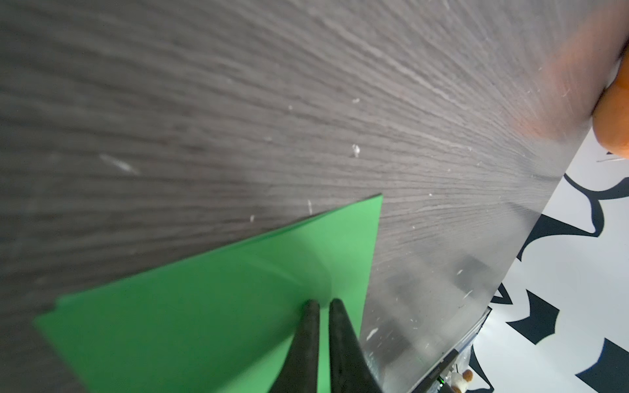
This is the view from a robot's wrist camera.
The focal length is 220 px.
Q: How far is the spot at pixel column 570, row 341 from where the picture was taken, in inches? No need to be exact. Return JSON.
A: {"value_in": 18}
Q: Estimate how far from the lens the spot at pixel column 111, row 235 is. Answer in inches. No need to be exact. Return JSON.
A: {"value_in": 2}
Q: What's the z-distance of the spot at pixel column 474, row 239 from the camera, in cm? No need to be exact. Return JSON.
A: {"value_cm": 21}
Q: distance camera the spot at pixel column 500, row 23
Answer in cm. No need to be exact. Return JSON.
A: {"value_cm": 10}
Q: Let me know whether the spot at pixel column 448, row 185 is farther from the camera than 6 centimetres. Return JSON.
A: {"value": true}
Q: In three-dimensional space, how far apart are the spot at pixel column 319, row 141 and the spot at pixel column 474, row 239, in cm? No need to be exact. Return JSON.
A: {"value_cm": 22}
